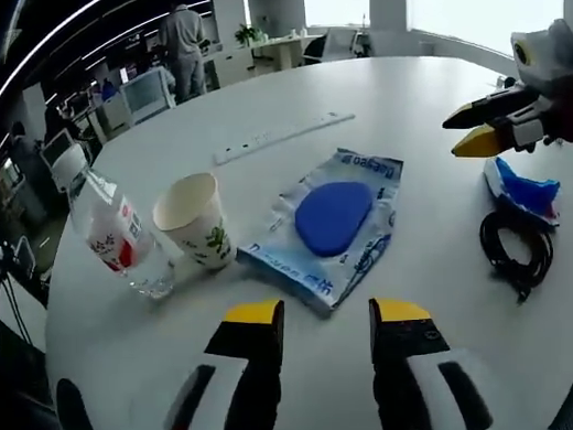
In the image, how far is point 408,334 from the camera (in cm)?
7.5

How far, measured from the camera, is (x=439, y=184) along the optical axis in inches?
10.47

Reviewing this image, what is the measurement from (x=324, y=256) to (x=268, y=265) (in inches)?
2.19

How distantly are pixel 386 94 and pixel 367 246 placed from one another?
0.501 m

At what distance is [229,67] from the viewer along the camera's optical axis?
2.447m

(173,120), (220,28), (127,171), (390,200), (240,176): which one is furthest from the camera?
(220,28)

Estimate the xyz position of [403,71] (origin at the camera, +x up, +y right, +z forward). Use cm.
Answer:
(57.9, 45.3, 71.6)

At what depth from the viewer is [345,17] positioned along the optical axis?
2.467 metres

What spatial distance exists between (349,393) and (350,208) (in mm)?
186

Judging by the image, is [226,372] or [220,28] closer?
[226,372]

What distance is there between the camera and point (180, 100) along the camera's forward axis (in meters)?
2.153

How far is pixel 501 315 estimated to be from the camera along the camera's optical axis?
0.133 m

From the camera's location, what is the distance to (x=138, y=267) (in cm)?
18.5

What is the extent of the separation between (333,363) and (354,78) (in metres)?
0.772

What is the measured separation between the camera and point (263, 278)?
0.734 feet

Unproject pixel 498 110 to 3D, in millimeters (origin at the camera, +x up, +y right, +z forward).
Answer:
(116, 234, 159)

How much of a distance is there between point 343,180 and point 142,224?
0.237 metres

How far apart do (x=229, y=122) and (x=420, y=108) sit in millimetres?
456

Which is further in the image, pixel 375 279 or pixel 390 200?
pixel 390 200

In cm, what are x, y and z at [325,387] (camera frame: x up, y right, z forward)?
(-13.5, 2.5, 14.3)

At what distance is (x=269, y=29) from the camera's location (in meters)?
4.388

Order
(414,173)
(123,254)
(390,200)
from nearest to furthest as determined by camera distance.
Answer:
(123,254), (390,200), (414,173)

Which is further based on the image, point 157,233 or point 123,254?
point 157,233
